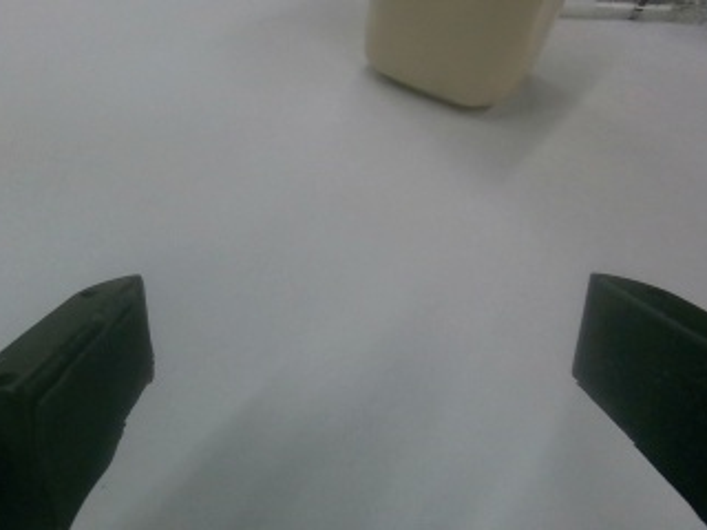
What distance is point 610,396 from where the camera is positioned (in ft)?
0.291

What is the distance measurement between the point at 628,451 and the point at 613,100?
0.204m

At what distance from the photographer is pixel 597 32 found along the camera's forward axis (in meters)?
0.329

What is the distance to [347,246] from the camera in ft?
0.584

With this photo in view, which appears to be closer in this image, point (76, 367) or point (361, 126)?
point (76, 367)

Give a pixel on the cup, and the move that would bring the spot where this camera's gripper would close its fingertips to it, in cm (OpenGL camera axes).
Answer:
[460, 49], offset (4.8, 10.6, -10.9)

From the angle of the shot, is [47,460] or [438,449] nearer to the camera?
[47,460]

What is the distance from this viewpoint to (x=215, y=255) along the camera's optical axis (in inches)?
6.61

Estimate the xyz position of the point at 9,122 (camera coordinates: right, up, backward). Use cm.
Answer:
(-15.3, 6.4, -20.1)

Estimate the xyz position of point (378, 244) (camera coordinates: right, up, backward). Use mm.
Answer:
(9, 8, -180)

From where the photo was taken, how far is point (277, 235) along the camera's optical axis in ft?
0.581

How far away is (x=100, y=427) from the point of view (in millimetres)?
70

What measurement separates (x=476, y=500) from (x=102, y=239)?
0.479ft

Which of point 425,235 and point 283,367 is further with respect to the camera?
point 425,235

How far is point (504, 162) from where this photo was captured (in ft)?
0.731

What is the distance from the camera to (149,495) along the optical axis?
0.116m

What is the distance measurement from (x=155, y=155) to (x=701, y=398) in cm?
19.6

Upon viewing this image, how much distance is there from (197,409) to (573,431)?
0.107 m
